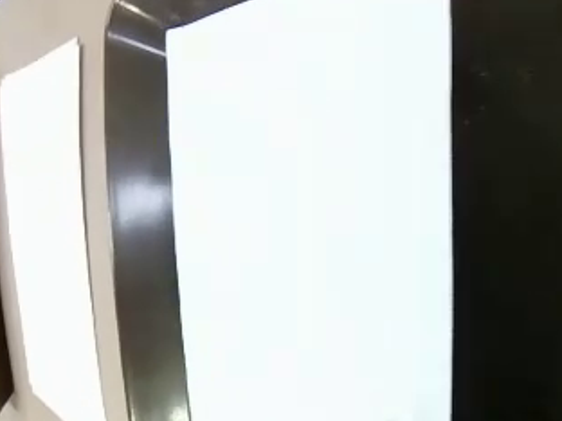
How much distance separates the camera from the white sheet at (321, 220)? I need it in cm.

19.2 centimetres

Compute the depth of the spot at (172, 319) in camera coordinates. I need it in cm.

29.7 centimetres

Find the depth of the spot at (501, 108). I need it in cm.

15.0 centimetres

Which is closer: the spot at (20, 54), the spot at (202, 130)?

the spot at (202, 130)

